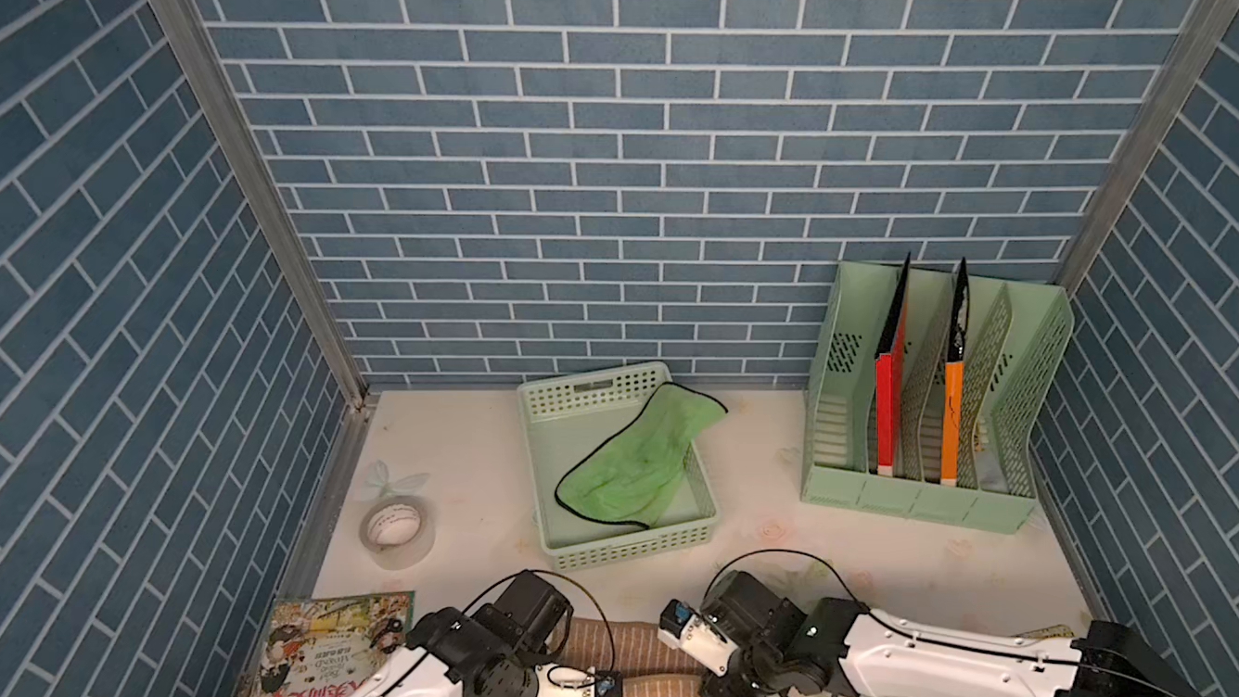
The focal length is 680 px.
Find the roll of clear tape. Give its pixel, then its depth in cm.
(395, 532), 102.5 cm
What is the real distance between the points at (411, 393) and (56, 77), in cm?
68.1
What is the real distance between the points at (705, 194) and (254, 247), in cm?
64.6
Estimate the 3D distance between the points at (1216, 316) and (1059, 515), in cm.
41.3
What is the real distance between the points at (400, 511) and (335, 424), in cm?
30.9
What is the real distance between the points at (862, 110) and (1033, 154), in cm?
26.1
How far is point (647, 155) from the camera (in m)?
0.932
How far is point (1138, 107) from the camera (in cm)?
89.3
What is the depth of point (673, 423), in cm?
108.7
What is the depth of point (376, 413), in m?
1.206
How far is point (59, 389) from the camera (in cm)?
64.4
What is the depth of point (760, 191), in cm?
96.9
